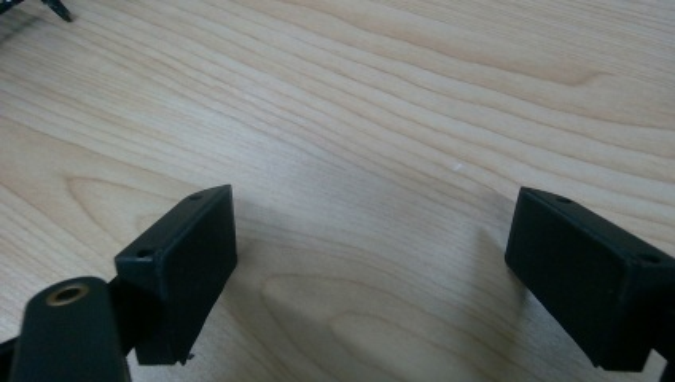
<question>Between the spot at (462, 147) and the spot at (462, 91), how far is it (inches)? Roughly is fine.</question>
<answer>Around 1 in, point to point.</answer>
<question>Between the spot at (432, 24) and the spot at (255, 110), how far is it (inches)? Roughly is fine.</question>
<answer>Around 3 in, point to point.</answer>
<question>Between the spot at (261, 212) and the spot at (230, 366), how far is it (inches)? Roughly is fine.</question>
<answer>Around 2 in, point to point.</answer>
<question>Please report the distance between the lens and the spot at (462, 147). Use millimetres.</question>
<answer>The camera is 121 mm from the spot at (462, 147).</answer>
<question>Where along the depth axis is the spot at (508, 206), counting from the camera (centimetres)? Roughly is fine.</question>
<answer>11 cm or so.</answer>
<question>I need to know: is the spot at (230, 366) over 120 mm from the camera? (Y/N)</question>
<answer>N</answer>
